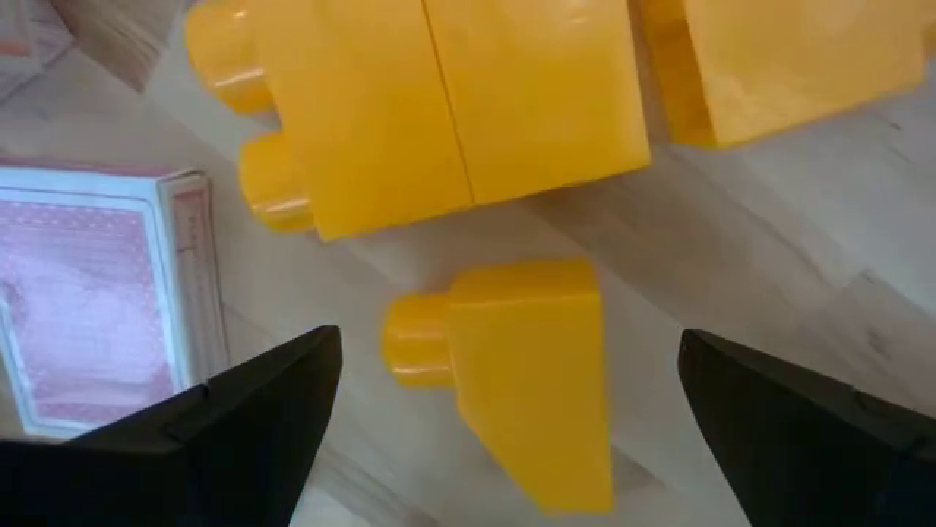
### In a top-to-bottom list of what's in the photo, would the larger yellow block @ (424, 109) be placed ahead of the small yellow block @ (511, 365)? Answer in JSON.
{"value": "yes"}

### If the pink-white card @ (88, 316) were slid straight up to the top edge of the photo, would it still be in the right half? Answer in JSON.
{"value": "no"}

### Dragging the mouse pointer from the pink-white card @ (88, 316) to the larger yellow block @ (424, 109) in this image, which way would it move, left or right? Answer in JSON.
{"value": "right"}

### Which is safer from a crop that removes the top part of the photo, the pink-white card @ (88, 316) or the larger yellow block @ (424, 109)? Answer in JSON.
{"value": "the pink-white card"}

